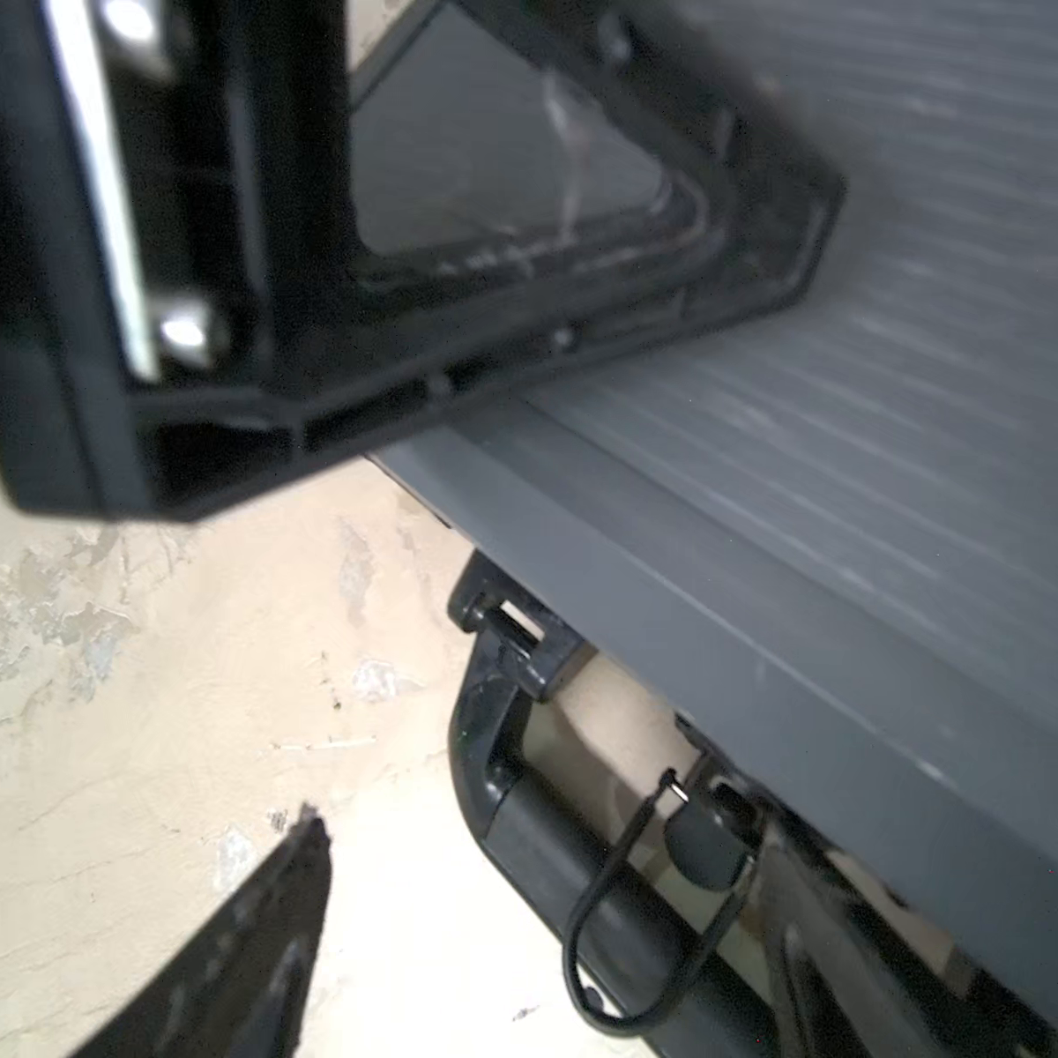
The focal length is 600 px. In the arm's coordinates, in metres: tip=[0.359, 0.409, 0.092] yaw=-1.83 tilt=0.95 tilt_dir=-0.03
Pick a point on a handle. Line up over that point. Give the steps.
Handle: pixel (579, 887)
Spot straight below the gripper: (612, 855)
Gap right in the image ≈ -0.008 m
Gap up in the image ≈ -0.005 m
Image right, in the arm's axes = (cos(yaw), sin(yaw)) = (cos(-1.83), sin(-1.83)) = (-0.256, -0.967)
Image up, in the arm's axes = (-sin(yaw), cos(yaw)) = (0.967, -0.256)
Move = gap right · image right + gap up · image up = -0.008 · (-0.256, -0.967) + (-0.005) · (0.967, -0.256) = (-0.003, 0.009) m
New position = tip + move = (0.359, 0.409) + (-0.003, 0.009) = (0.356, 0.418) m
Length of the move = √((-0.003)² + 0.009²) = 0.009 m
Lined up before moving (within 0.02 m)? 0.009 < 0.02, so yes
